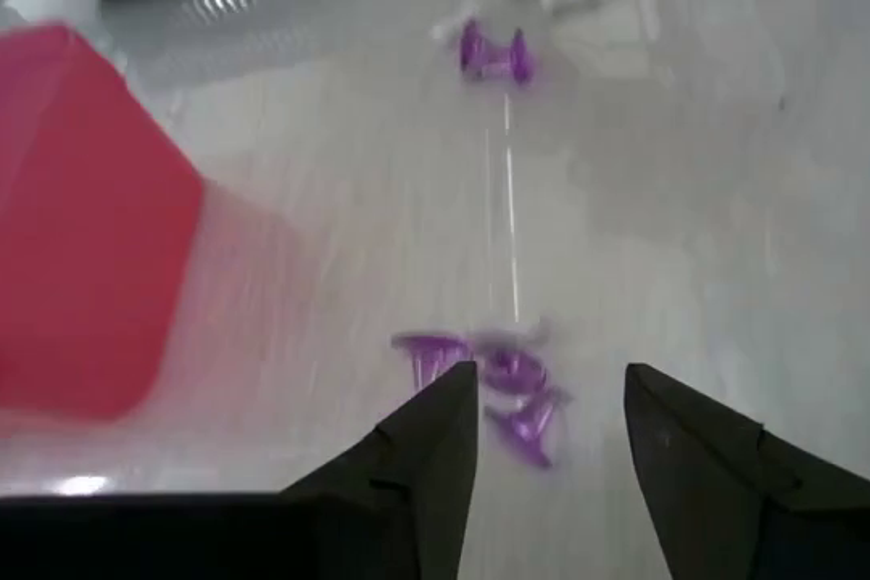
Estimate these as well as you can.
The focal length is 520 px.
How far should you strafe to line up with the pink bin at [66, 242]? Roughly is fine.
140 millimeters to the left
I need the approach-axis distance from the fingertips to the pink bin at [66, 242]. Roughly is fine.
approx. 51 millimeters
Seen from my wrist camera, is the pink bin at [66, 242] above or below my line, and how far? Roughly is fine.
18 millimeters up
